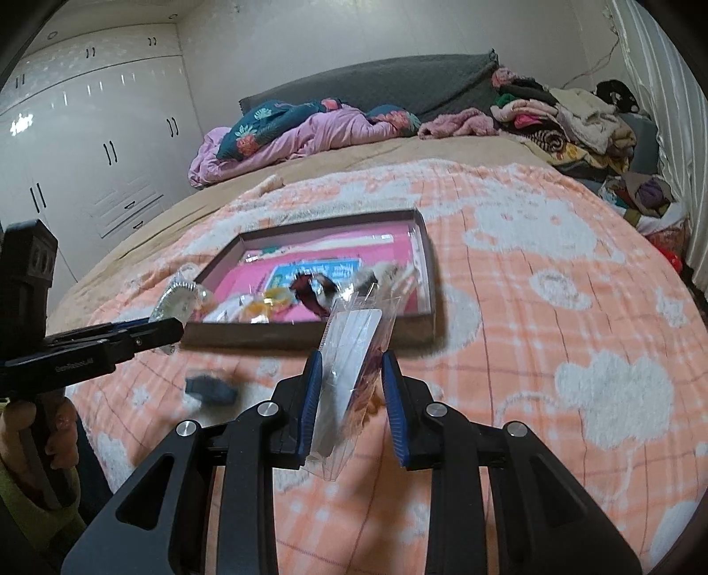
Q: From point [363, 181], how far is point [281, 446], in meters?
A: 0.692 meters.
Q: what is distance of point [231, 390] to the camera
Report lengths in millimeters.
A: 214 millimeters.
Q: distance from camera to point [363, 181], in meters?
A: 0.670 meters.
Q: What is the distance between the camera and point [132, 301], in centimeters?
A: 42.4 centimeters.
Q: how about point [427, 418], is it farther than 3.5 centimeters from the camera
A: Yes.
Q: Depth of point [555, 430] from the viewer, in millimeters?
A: 130 millimeters.
